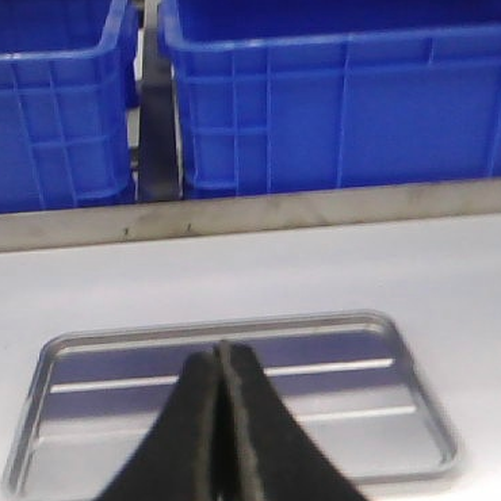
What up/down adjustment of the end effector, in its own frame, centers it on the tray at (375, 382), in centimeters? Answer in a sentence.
It's 15.6 cm down.

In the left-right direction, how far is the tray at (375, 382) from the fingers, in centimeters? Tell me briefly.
Maybe 9.5 cm to the right.

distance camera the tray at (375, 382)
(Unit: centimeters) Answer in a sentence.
The depth is 39.1 cm.

